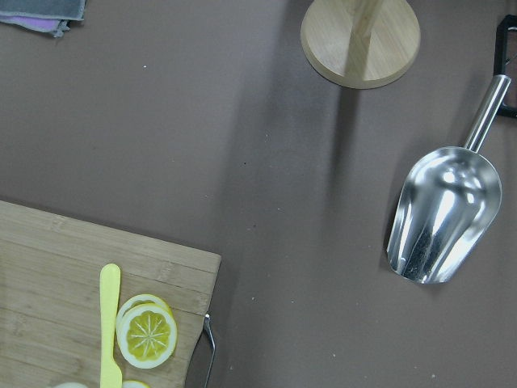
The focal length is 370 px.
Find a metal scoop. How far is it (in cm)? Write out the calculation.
Location: (449, 201)
Edge pixels: (425, 155), (498, 208)
Span in the image = √((498 − 425)² + (208 − 155)²) = 90 px
Physical span ≈ 9.0 cm
Depth = focal length × physical span / span in the image = 370 × 9.0 / 90 = 37.0 cm
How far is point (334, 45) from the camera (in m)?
0.47
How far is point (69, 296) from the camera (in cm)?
39.7
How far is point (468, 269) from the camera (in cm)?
40.9
